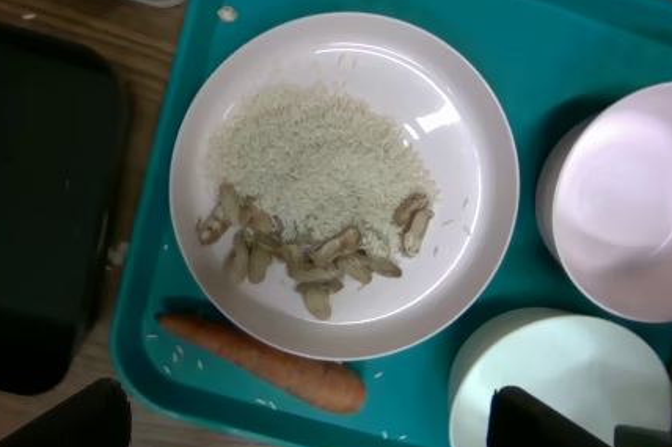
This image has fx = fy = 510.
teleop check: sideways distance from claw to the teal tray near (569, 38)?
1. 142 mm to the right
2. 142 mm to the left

1

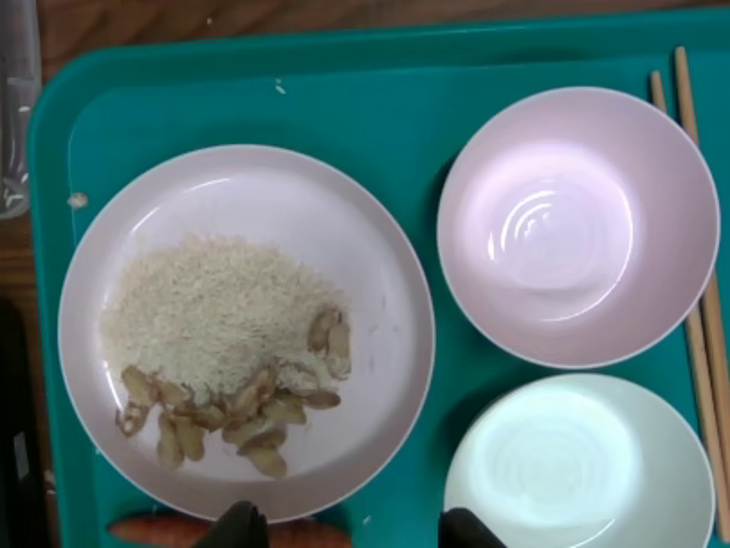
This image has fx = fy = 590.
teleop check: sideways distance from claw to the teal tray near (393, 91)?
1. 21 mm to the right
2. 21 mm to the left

1

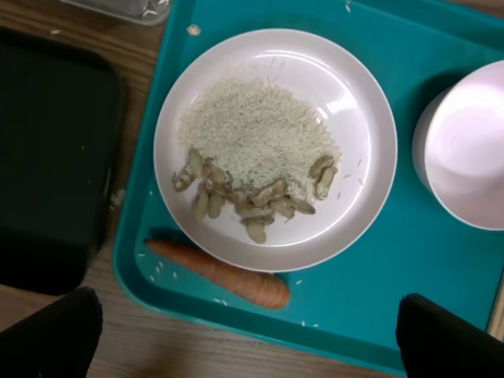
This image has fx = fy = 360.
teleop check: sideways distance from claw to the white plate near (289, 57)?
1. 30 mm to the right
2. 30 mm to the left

1

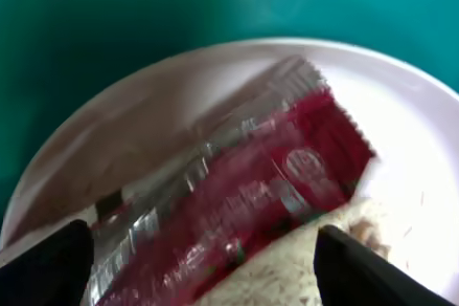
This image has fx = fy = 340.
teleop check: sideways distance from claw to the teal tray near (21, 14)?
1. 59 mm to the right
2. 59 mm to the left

2

